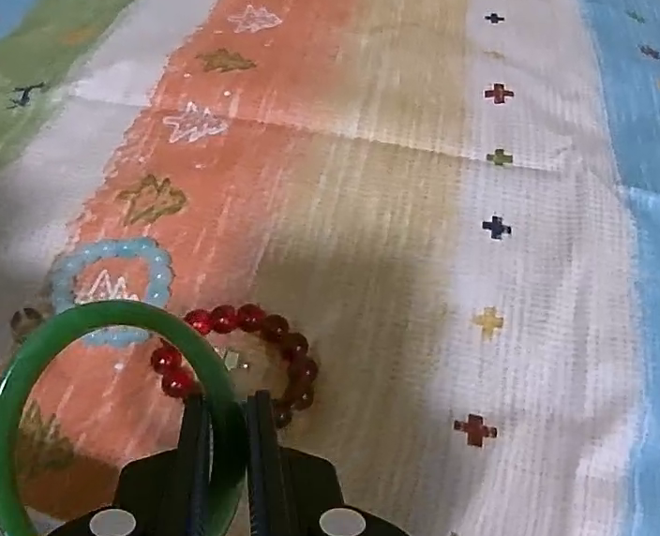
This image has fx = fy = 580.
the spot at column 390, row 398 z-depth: 25.7cm.
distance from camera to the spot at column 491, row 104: 37.1cm.
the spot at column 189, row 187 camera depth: 32.4cm.
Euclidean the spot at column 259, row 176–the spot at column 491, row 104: 16.7cm.
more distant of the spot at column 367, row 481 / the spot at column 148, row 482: The spot at column 367, row 481.
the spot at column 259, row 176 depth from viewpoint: 33.0cm.
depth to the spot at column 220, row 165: 33.6cm.
